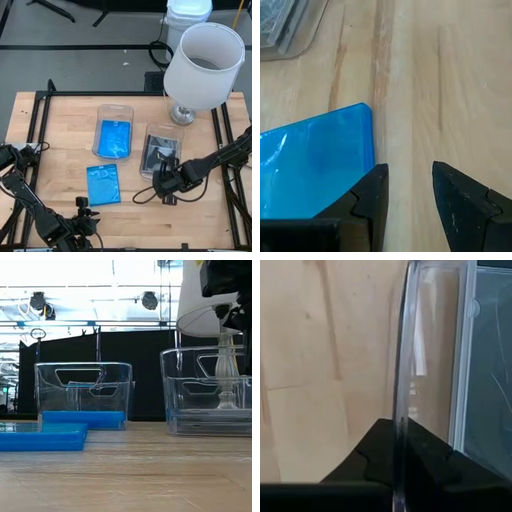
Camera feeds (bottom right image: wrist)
Camera distance of pixel (x=426, y=295)? -> 18.3 centimeters.
i need the depth for pixel (x=377, y=408) -> 18.5 centimeters.
Let me know the depth of pixel (x=501, y=473). -> 19.5 centimeters.
